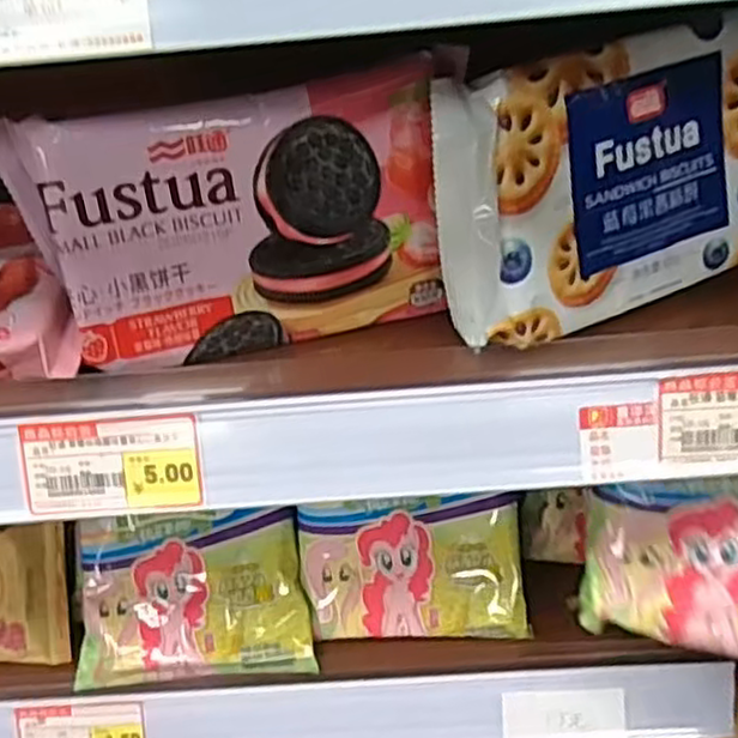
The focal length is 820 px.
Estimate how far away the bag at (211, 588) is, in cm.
46.6
